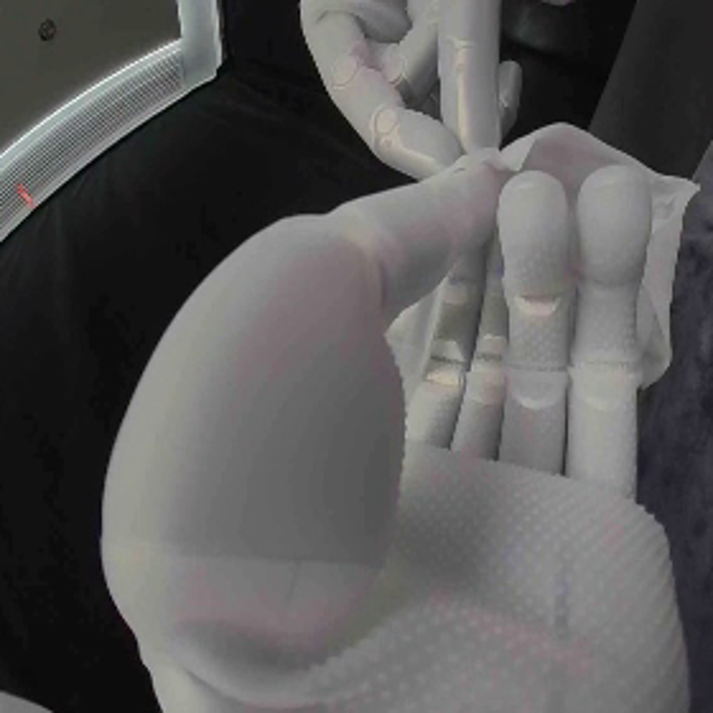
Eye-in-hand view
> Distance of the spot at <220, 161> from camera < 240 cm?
Yes
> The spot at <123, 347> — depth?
78.5 cm
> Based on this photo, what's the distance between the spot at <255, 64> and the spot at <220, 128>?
38.0 cm
